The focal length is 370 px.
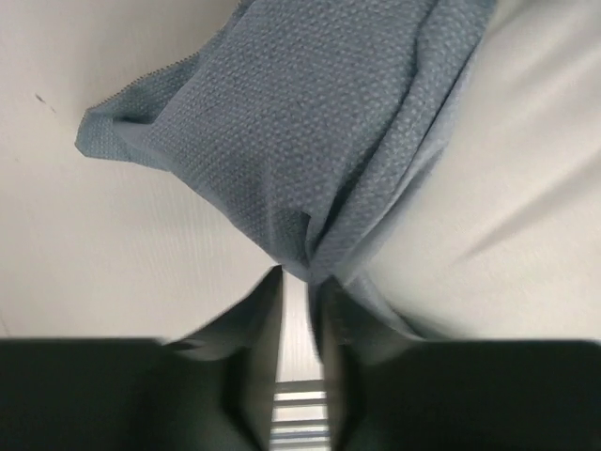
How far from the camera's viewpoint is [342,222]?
0.524 feet

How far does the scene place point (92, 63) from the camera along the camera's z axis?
245 mm

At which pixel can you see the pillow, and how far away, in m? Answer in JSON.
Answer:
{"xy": [507, 169], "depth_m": 0.278}

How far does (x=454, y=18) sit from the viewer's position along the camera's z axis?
17.3 cm

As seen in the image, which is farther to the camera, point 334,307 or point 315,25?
point 315,25

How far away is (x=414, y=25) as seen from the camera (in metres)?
0.17

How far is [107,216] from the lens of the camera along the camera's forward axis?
0.29 meters

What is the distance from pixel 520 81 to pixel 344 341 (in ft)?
0.83

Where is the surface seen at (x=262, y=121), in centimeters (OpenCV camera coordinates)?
(-1.9, -5.0, 16.8)

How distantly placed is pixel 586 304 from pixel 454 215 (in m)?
0.17

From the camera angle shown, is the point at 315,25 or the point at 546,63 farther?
the point at 546,63

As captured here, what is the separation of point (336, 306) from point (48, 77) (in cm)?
26.5

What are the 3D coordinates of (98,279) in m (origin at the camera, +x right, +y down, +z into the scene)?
(-0.175, 0.041, 0.313)

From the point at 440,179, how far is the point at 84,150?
0.839 ft

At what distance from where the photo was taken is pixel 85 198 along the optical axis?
0.28 metres

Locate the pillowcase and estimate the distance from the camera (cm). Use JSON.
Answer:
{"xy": [283, 123], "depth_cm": 16.7}

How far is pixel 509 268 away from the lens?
1.043 ft

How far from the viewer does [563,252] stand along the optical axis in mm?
313

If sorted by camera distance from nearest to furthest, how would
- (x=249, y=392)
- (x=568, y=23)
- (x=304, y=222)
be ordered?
(x=249, y=392)
(x=304, y=222)
(x=568, y=23)
